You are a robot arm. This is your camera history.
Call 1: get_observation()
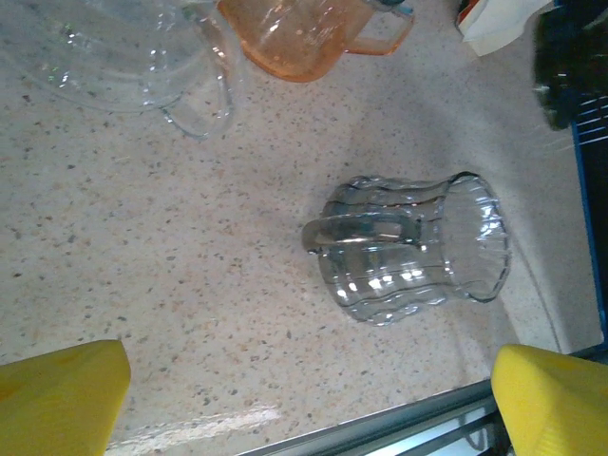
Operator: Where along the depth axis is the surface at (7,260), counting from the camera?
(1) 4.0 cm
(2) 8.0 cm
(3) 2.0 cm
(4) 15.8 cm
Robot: 4
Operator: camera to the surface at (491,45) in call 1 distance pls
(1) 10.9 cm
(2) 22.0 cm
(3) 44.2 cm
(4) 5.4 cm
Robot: 3
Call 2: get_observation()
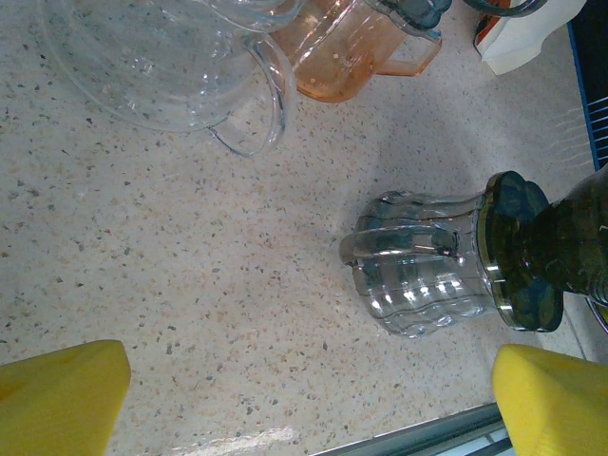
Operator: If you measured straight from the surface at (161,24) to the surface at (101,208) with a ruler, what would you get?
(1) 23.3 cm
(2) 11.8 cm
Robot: 2
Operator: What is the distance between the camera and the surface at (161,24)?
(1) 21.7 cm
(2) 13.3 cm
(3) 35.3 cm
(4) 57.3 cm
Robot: 1
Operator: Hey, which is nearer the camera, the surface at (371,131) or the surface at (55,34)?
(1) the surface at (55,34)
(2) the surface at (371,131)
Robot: 1
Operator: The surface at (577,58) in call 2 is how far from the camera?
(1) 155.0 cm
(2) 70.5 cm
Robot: 2
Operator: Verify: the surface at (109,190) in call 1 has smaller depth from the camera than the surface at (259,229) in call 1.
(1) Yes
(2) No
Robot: 1
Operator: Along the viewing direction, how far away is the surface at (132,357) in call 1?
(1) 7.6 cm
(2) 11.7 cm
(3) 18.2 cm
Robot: 3
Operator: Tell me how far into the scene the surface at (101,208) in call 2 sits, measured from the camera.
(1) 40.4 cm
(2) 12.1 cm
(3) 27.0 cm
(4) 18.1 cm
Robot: 4
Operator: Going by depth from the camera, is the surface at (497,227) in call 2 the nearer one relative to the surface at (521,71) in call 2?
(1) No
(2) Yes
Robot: 2
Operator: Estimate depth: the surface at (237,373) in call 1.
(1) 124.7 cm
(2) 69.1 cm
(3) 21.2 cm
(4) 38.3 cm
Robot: 3
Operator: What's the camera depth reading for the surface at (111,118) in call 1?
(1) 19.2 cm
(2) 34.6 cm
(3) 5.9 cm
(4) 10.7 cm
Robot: 1
